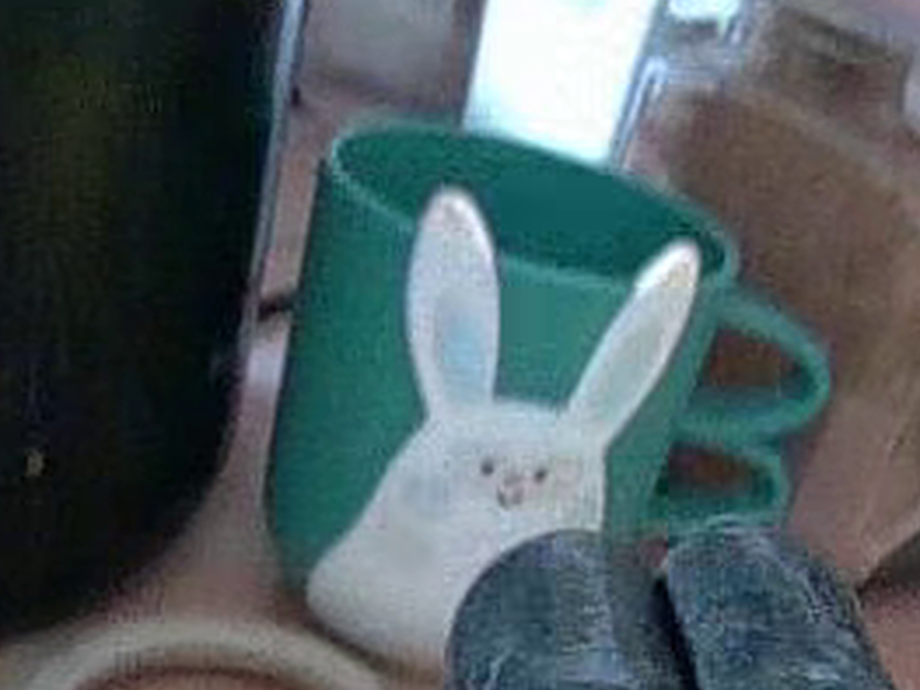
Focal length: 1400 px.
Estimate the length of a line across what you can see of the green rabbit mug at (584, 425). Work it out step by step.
Actual size ≈ 10.6 cm
Endpoints: (289, 368), (780, 463)
Size in pixels = √((780 - 289)² + (463 - 368)²) = 500 px
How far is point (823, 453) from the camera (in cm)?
32.8
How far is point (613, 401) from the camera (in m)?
0.252
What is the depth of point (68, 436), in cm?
24.2
